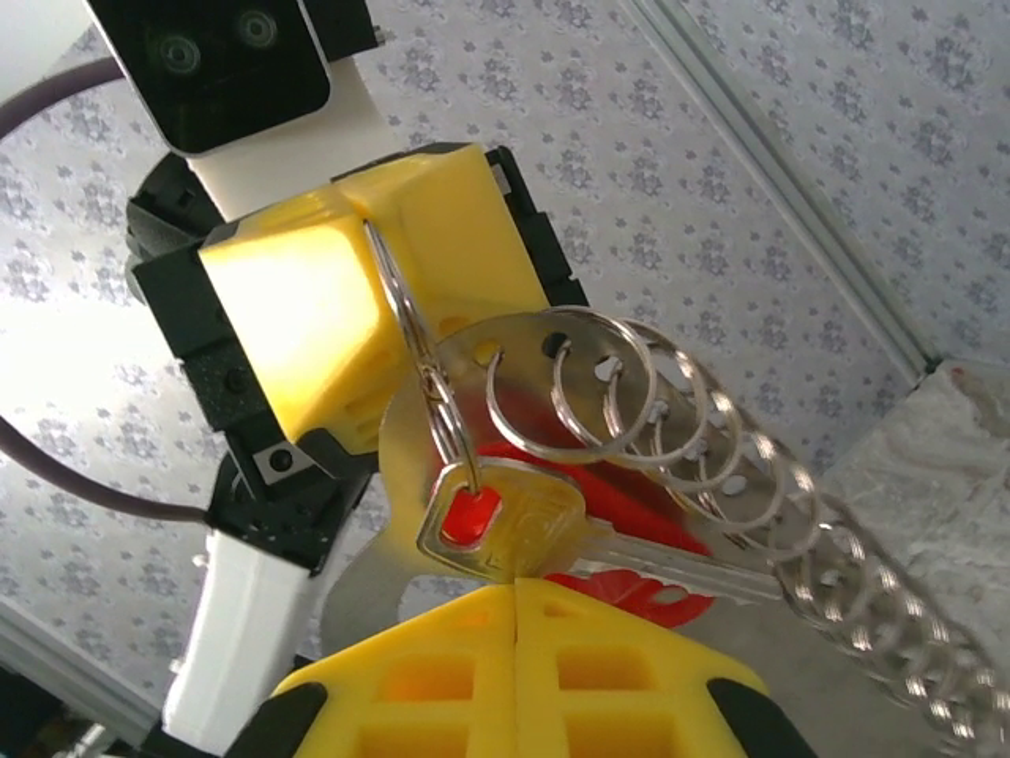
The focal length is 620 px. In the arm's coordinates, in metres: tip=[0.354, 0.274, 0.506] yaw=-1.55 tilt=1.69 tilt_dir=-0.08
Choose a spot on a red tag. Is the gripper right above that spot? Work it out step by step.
Red tag: at (471, 512)
Where the gripper would land: (514, 613)
Error right in the picture ≈ 0.007 m (measured parallel to the ground, though from here the point appears left of the landing spot)
Error up in the picture ≈ -0.001 m
Picture right, in the arm's axes = (cos(yaw), sin(yaw)) = (cos(-1.55), sin(-1.55)) = (0.021, -1.000)
Picture up, in the arm's axes = (-sin(yaw), cos(yaw)) = (1.000, 0.021)
Move = error right * picture right + error up * picture up = 0.007 * (0.021, -1.000) + (-0.001) * (1.000, 0.021) = (-0.001, -0.007) m
Goal = tip + move = (0.354, 0.274) + (-0.001, -0.007) = (0.353, 0.267) m
Length of the move = sqrt((-0.001)^2 + (-0.007)^2) = 0.007 m
Lined up (within 0.02 m)? 0.007 < 0.02, so yes
